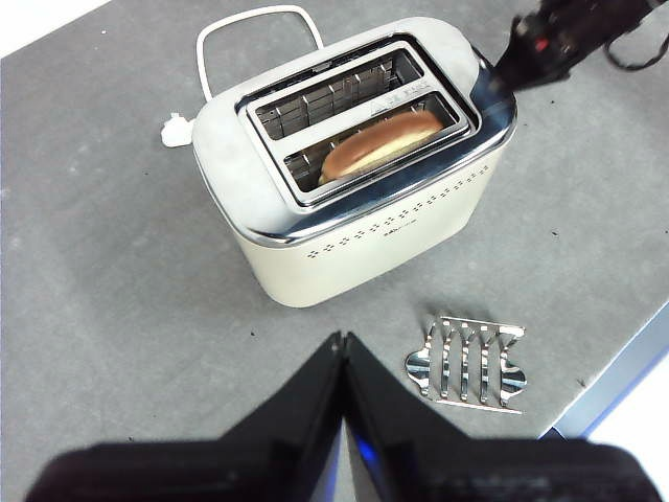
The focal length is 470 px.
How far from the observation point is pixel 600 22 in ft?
1.173

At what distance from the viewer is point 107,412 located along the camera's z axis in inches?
18.25

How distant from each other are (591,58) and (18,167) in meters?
0.749

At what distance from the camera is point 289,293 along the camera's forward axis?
0.450m

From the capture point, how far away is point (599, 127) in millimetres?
598

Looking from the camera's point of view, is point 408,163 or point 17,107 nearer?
point 408,163

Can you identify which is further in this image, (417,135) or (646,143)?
(646,143)

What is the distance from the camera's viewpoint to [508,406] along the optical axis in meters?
0.466

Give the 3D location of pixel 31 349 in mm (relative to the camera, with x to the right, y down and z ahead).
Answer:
(-318, 101, 488)

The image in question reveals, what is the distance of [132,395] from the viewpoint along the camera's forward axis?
18.48 inches

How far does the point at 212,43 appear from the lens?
2.155 ft

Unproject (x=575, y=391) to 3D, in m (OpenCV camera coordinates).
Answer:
(0.230, 0.138, 0.471)

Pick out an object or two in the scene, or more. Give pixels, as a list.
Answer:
- white power cord (254,12)

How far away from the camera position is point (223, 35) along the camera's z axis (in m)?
0.663

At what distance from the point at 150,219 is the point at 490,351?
40.3 centimetres

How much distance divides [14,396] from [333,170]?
395 millimetres

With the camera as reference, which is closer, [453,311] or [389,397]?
[389,397]

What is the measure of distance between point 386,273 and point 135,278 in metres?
0.274
